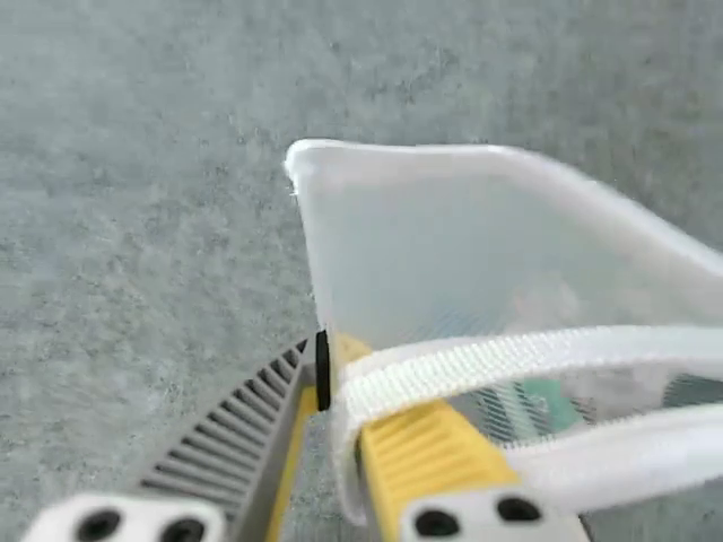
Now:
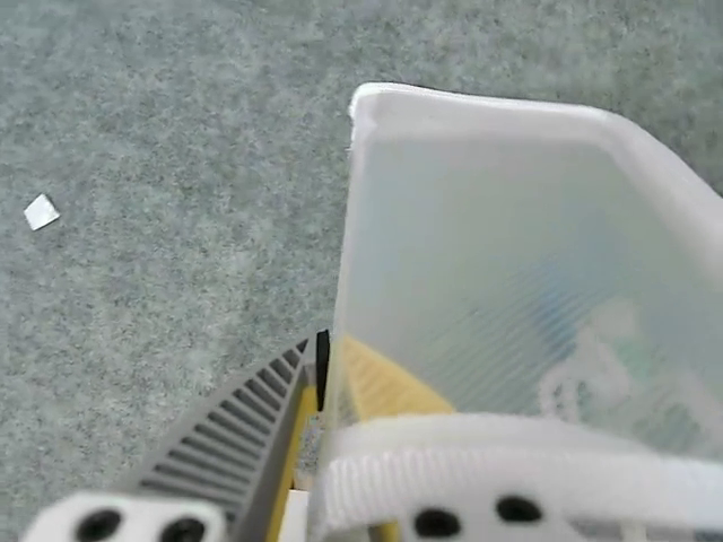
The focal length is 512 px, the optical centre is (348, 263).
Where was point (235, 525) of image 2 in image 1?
on the gripper
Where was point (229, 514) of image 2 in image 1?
on the gripper
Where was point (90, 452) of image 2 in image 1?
out of view
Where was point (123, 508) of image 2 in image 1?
on the gripper
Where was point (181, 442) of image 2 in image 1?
on the gripper
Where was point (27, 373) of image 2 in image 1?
out of view
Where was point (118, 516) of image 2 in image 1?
on the gripper
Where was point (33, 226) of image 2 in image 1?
out of view
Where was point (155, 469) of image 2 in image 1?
on the gripper
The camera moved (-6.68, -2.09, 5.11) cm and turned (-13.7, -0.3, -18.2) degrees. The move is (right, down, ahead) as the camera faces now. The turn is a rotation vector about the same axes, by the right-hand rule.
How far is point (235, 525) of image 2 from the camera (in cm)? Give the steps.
Match in image 1: it moves with the camera, so can't triangulate
Estimated depth ≈ 5.7 cm
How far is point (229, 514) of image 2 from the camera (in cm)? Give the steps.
Match in image 1: it moves with the camera, so can't triangulate
Estimated depth ≈ 5.9 cm
